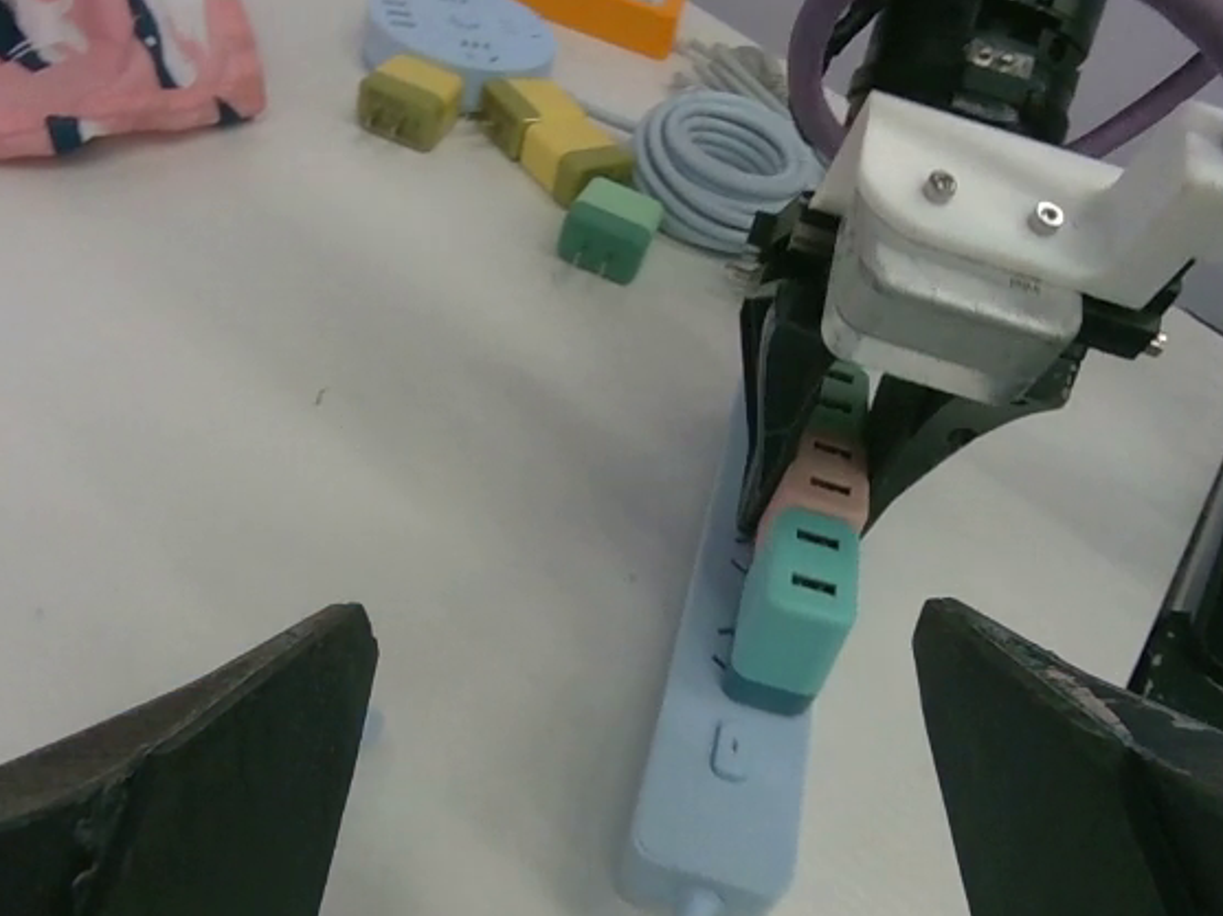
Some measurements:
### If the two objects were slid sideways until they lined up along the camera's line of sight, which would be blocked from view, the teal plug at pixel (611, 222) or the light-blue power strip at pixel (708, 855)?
the teal plug

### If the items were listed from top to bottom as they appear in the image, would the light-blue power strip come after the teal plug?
yes

